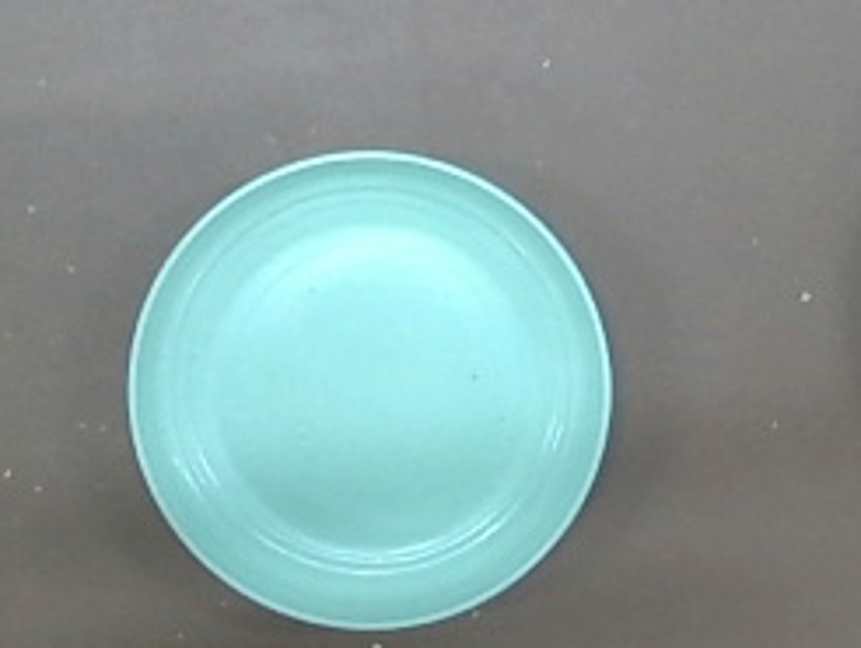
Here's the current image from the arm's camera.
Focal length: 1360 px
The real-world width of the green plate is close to 19.9 cm.
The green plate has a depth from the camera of 57.6 cm.
